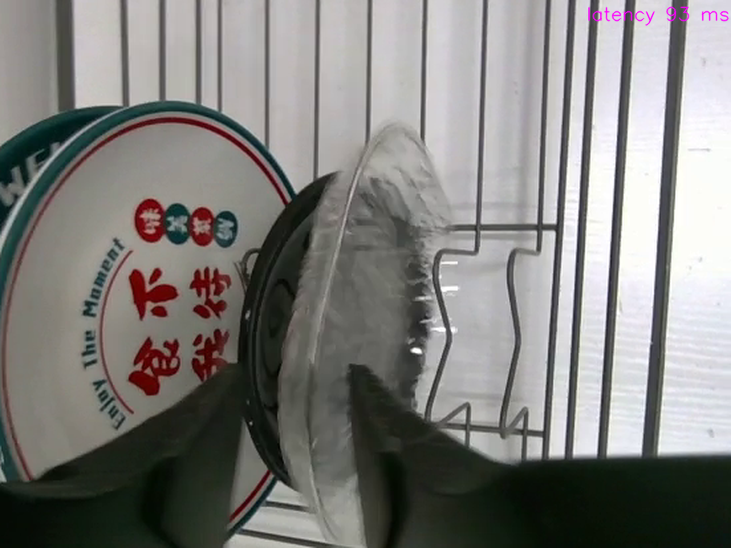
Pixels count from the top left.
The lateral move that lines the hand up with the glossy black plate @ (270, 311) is 0.4 in left.
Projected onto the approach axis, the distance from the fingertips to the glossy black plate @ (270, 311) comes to 1.8 in.
